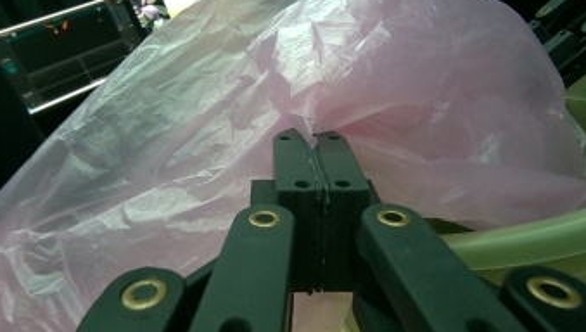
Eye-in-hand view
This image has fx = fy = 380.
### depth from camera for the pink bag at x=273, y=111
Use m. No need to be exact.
0.15 metres

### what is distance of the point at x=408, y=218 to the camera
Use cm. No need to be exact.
8 centimetres

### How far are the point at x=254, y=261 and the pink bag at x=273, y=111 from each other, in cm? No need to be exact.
10 centimetres

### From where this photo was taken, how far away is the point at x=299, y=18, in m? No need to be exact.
0.16 metres

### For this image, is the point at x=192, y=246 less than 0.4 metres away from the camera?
Yep

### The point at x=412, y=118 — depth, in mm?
132 millimetres

